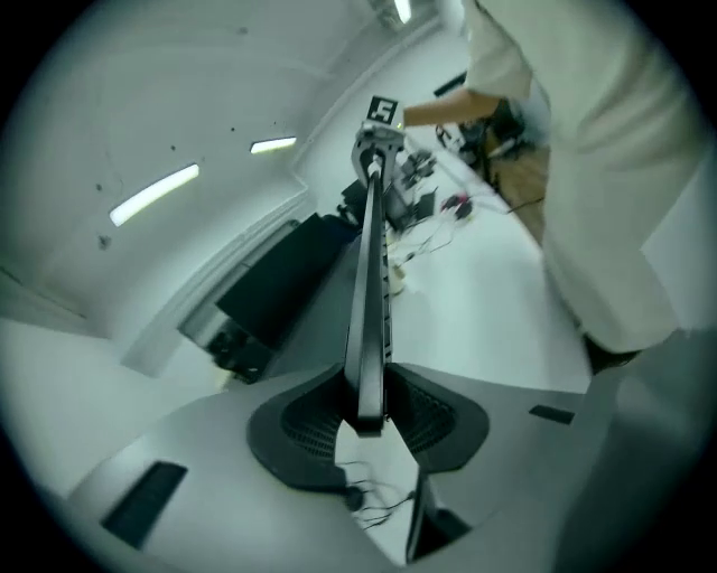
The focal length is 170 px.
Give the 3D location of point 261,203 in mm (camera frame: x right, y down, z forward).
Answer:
(-2313, -1830, 3381)

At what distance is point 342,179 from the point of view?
3.815 meters

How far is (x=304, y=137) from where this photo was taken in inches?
127.34

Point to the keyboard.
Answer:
(368, 325)

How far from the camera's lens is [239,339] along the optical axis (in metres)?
1.827

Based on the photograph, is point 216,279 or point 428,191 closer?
point 428,191

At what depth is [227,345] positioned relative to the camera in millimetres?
1798

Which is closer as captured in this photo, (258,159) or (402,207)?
(402,207)

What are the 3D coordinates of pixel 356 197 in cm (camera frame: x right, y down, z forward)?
(-3.3, -57.6, 108.1)

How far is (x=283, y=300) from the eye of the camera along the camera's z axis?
557mm

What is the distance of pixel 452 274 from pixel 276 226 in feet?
13.559

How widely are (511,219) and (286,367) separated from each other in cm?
86.3

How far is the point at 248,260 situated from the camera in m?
3.232

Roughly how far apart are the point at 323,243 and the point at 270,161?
160.71 inches

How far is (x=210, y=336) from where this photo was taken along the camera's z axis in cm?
240.4

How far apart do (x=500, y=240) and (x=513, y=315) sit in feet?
0.980

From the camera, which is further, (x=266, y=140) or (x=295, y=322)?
(x=266, y=140)

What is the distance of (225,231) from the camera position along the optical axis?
271.6 cm
